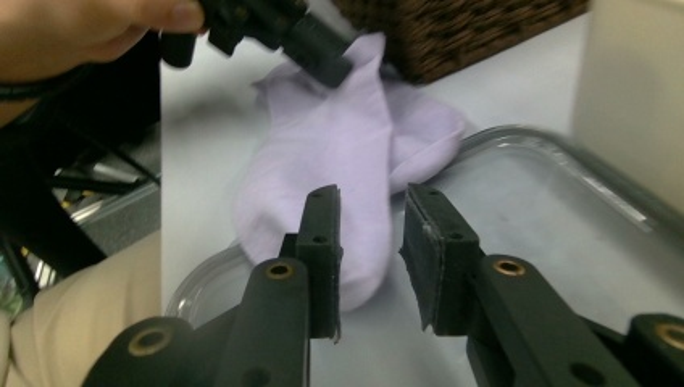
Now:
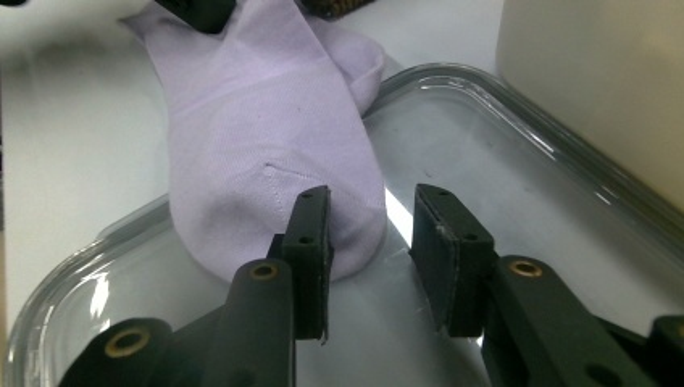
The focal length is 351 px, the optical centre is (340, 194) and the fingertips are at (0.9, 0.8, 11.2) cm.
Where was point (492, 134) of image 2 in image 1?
[567, 188]
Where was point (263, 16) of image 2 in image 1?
[356, 90]
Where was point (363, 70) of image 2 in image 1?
[445, 132]
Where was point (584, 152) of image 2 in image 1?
[658, 207]
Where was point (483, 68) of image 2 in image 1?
[557, 129]
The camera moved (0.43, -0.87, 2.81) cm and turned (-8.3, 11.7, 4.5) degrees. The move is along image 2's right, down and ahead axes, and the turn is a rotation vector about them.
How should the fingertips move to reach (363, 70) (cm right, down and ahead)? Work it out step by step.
In image 1: (445, 132)
Lens distortion: small
With the camera's turn undone = (445, 132) rotated by (8.3, -11.7, -4.5) degrees = (366, 76)
Parallax in y = 76 - 70 = 6 px, too small to triangulate
Depth by eye ~ 14.7 cm
Right of the camera = (x - centre x) * depth / focal length = (363 - 340) * 14.7 / 351 = 1.0 cm
Down from the camera = (y - centre y) * depth / focal length = (70 - 194) * 14.7 / 351 = -5.2 cm
From the fingertips = (right, down, depth) - fingertips = (1.0, -5.2, 14.7) - (0.9, 0.8, 11.2) = (0.1, -6.0, 3.5) cm
If I closed now, would that point be between the fingertips? no
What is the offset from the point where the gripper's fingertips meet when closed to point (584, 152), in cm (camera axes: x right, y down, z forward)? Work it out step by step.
In image 1: (658, 207)
Lens distortion: small
With the camera's turn undone = (658, 207) rotated by (8.3, -11.7, -4.5) degrees = (547, 138)
Parallax in x = 547 - 584 = -37 px
Pixels from centre = 547 - 340 = 207 px
Depth = (focal length * move right - pixels from centre * move ahead) / parallax = (351 * 0.43 - 207 * 2.81) / (-37) = (150.93 - 581.67) / (-37) = -430.74 / (-37) = 11.6 cm
Right of the camera = (x - centre x) * depth / focal length = (584 - 340) * 11.6 / 351 = 8.1 cm
Down from the camera = (y - centre y) * depth / focal length = (152 - 194) * 11.6 / 351 = -1.4 cm
From the fingertips = (right, down, depth) - fingertips = (8.1, -1.4, 11.6) - (0.9, 0.8, 11.2) = (7.2, -2.2, 0.4) cm
If I closed now, would that point be between the fingertips? no
